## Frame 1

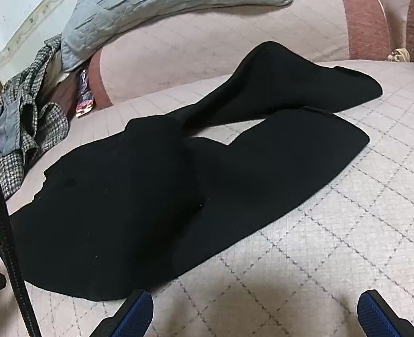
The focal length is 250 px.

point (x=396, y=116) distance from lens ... 18.3 centimeters
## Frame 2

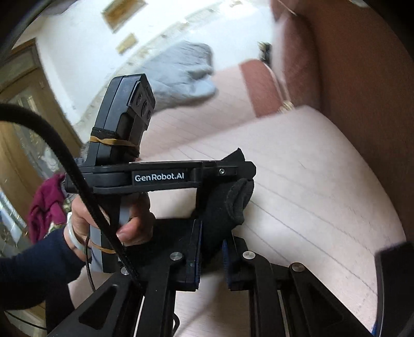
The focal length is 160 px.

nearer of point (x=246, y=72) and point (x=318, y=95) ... Point (x=318, y=95)
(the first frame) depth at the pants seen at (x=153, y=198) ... 15.9 centimeters
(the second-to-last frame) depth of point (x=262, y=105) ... 24.8 centimeters
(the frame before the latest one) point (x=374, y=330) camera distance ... 6.1 centimeters
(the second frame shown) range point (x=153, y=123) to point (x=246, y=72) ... 47.1 centimeters
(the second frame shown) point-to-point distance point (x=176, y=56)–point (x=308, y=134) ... 63.3 centimeters
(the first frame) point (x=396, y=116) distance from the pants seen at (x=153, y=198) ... 22.7 centimeters
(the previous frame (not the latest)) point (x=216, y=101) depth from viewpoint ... 26.1 centimeters
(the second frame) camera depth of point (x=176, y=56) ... 54.2 centimeters
